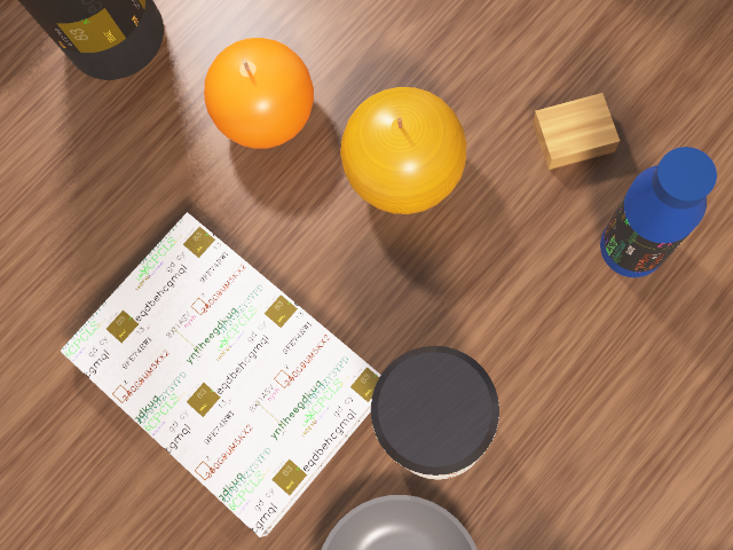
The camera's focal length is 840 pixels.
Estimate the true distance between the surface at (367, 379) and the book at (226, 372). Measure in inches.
3.6 inches

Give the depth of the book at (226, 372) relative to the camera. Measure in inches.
21.4 inches

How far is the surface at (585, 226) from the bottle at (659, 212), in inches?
4.5 inches

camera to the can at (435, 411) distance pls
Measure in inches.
16.8 inches

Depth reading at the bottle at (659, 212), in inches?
17.9 inches

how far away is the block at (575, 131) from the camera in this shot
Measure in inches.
22.4 inches

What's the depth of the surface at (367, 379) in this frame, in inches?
21.0 inches

